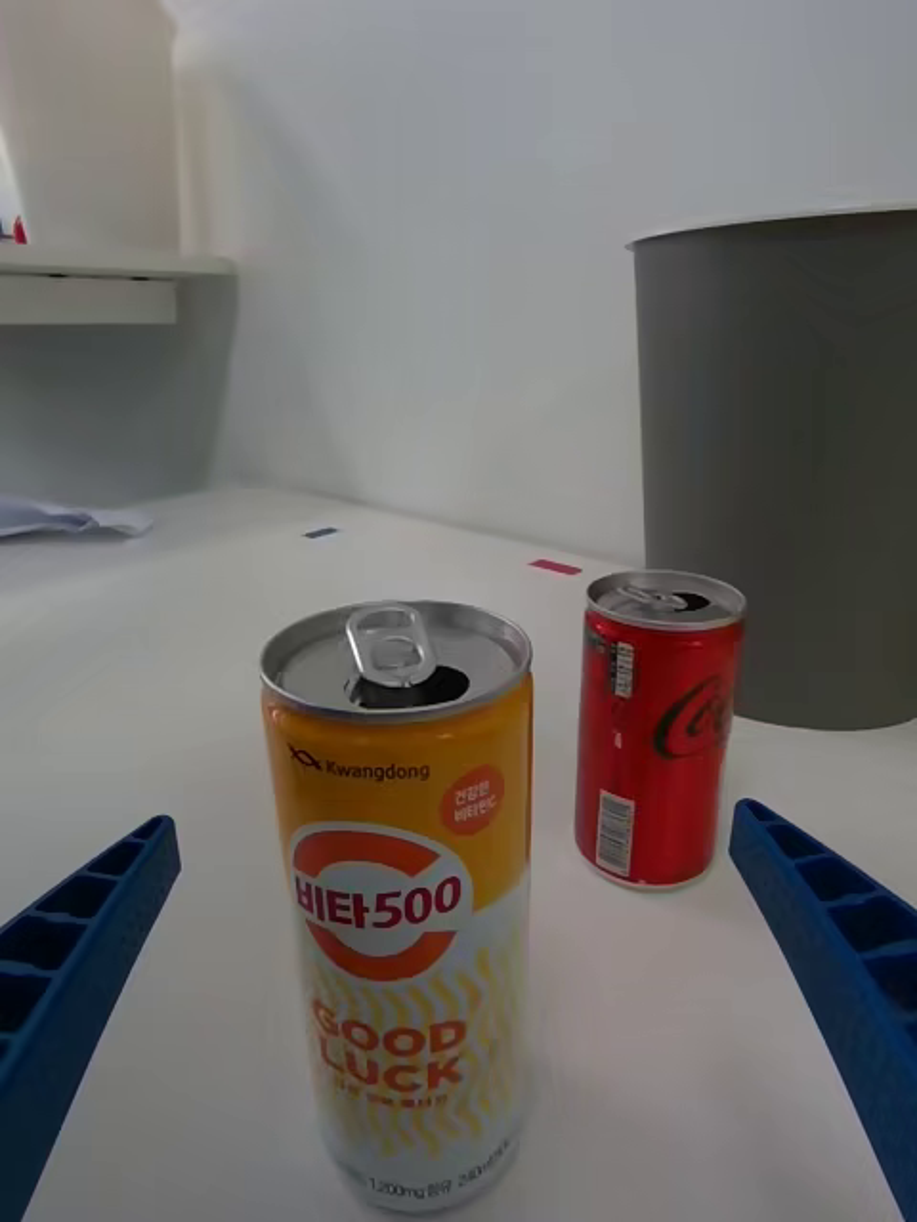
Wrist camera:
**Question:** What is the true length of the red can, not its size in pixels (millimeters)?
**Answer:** 113

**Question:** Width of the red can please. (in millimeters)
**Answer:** 49

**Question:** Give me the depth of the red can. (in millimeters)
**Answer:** 241

